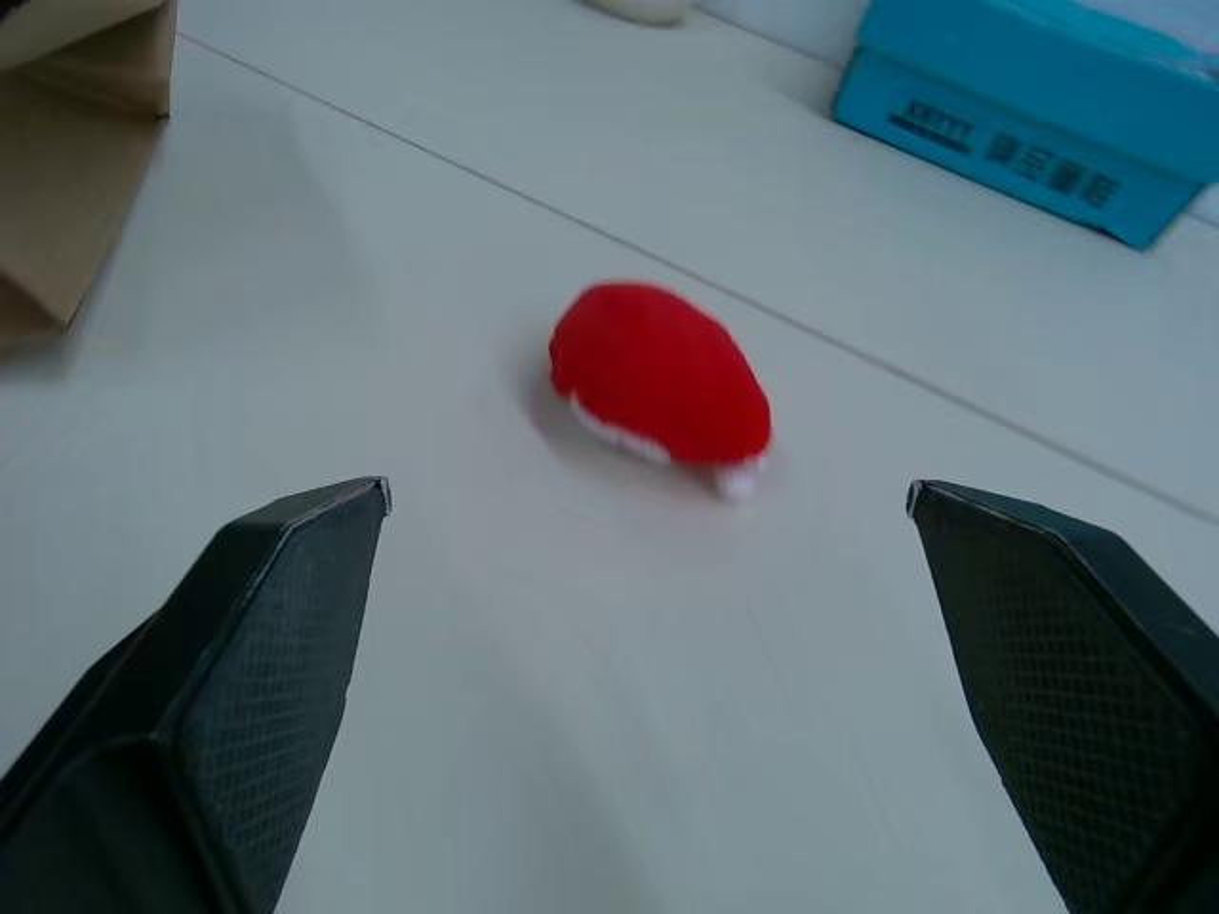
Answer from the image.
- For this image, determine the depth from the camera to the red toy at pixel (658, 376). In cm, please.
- About 20.3 cm from the camera.
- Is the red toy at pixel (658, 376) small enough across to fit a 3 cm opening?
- no
